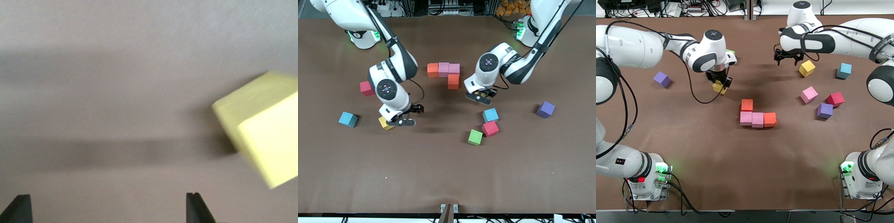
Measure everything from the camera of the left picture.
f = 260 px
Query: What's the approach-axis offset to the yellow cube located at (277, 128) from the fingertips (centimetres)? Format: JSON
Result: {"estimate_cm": 2.4}
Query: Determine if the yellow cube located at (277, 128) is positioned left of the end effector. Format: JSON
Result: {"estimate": false}
